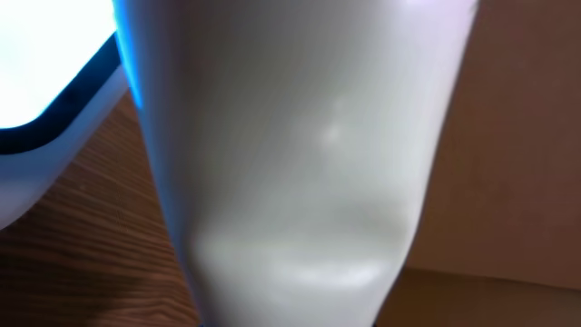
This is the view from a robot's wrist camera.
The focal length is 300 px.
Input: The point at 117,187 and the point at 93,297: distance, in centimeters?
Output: 5.8cm
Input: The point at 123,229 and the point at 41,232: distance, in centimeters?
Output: 4.0cm
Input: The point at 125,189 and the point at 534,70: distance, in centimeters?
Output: 27.0cm
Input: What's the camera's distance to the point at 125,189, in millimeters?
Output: 169mm
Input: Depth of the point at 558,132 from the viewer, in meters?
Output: 0.236m
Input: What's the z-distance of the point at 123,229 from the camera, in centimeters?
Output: 16.7cm
